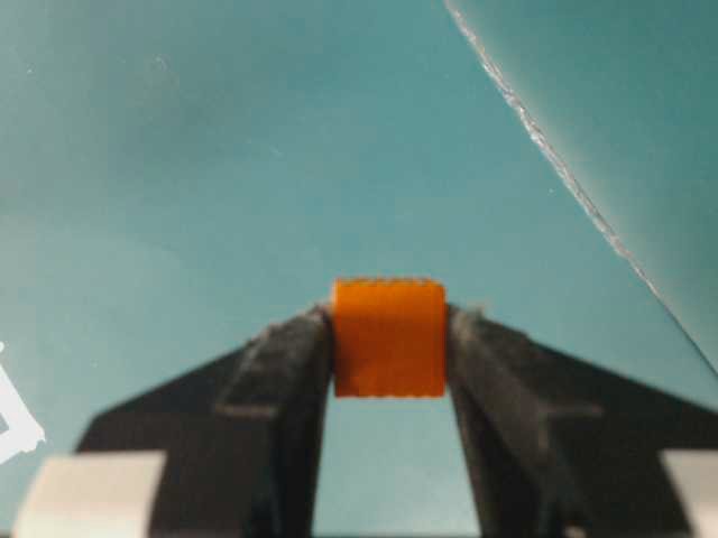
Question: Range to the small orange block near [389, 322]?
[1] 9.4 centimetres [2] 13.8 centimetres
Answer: [2] 13.8 centimetres

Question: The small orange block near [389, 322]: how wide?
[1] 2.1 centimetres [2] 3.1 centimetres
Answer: [1] 2.1 centimetres

